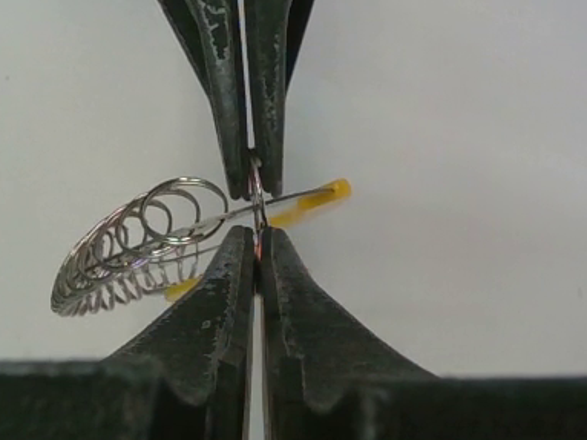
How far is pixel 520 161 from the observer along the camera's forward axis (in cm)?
59.5

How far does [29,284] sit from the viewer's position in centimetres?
35.7

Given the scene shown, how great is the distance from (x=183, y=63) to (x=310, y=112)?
103 mm

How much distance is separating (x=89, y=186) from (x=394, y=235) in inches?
9.01

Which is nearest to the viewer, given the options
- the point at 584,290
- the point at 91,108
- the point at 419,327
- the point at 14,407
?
the point at 14,407

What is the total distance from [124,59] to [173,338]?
36.0 centimetres

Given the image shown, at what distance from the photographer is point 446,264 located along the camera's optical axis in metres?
0.520

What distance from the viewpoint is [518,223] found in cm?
57.5

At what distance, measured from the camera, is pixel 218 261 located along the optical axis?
122 millimetres

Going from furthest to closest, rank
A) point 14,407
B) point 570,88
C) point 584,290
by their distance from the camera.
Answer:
point 570,88, point 584,290, point 14,407

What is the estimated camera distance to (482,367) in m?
0.517

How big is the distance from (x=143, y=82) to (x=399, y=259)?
0.226m

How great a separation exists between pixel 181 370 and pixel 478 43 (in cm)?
58.6

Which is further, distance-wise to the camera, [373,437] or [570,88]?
[570,88]

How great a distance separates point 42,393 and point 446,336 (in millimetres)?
493

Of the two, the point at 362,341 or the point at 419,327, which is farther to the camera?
the point at 419,327

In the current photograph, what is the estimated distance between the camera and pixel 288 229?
0.454 meters

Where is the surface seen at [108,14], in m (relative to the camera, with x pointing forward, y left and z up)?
(0.415, 0.121, 0.134)

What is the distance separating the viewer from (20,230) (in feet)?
1.181

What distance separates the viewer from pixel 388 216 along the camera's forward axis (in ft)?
1.645

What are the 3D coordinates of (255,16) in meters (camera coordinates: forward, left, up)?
(0.140, 0.008, 0.044)

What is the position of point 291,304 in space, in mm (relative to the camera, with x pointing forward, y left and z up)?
(101, 0, -13)
